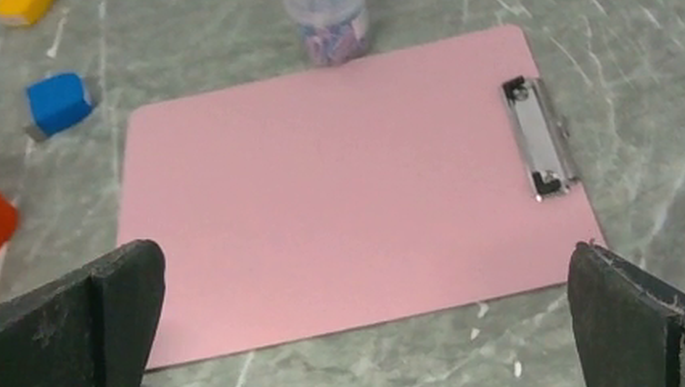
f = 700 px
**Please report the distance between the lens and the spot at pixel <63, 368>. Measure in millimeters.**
Somewhere near 108 millimeters.

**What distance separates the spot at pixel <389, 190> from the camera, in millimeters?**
About 465 millimeters.

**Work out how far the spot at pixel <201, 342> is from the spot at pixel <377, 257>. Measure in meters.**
I get 0.119 meters.

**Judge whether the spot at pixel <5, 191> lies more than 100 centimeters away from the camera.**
No

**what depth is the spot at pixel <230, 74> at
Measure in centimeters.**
The depth is 55.9 centimeters.

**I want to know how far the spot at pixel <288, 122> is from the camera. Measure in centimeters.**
51.6 centimeters, roughly.

